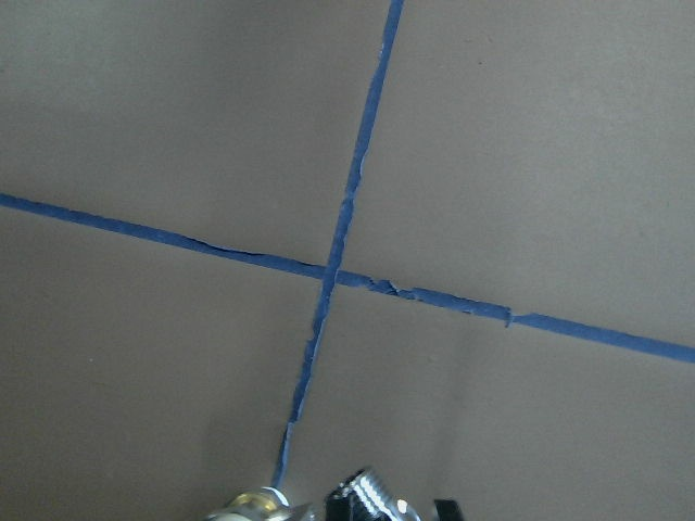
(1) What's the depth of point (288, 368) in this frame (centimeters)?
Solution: around 35.1 cm
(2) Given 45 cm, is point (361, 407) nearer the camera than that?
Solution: yes
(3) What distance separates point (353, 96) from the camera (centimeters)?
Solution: around 39.2 cm
